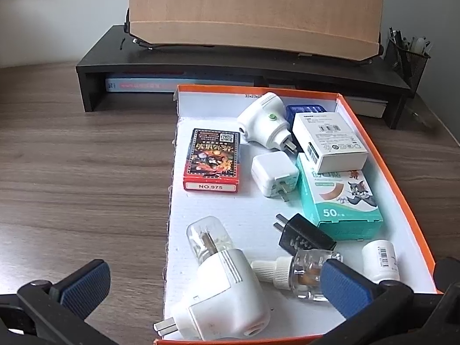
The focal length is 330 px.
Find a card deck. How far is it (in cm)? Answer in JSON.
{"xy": [213, 160], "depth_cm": 35.1}
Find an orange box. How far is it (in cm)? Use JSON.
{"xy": [404, 207], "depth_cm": 27.9}
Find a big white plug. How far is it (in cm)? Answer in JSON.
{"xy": [222, 300], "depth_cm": 20.8}
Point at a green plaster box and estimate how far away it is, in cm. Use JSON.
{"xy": [343, 202], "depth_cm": 29.8}
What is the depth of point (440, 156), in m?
0.426
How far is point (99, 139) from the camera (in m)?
0.407
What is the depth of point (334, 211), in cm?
29.0
